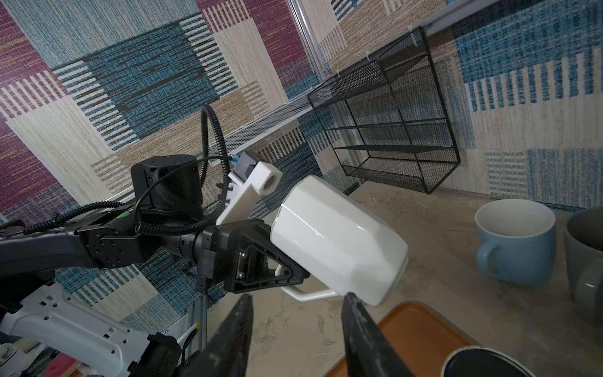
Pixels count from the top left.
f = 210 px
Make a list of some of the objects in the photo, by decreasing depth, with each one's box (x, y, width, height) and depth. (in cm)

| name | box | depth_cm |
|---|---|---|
| light blue mug | [475, 199, 81, 87] | 32.7 |
| brown tray | [325, 302, 152, 75] | 32.5 |

